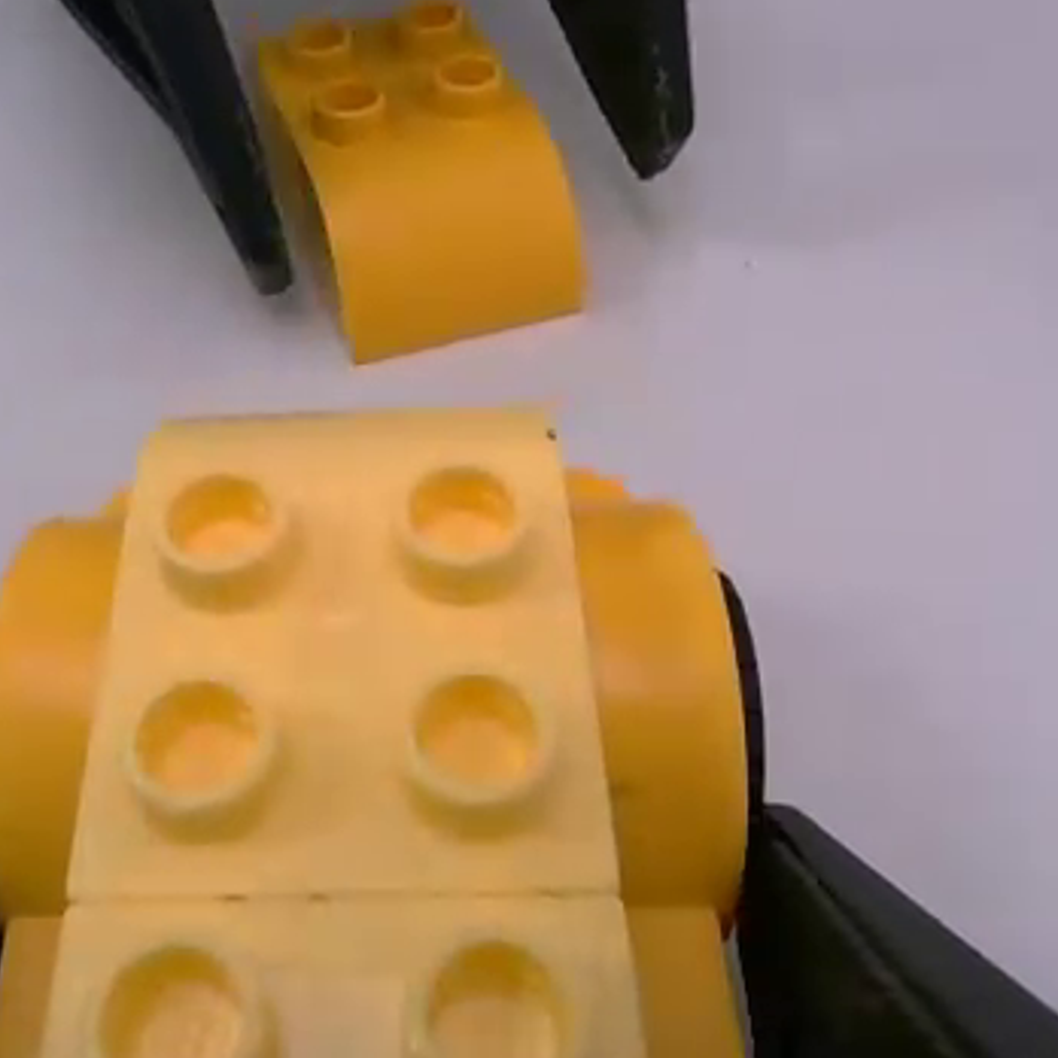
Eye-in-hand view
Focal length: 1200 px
Input: how wide would u say the pale yellow block at x=345, y=691 is
Answer in a sentence.
Output: The width of the pale yellow block at x=345, y=691 is 3 cm.
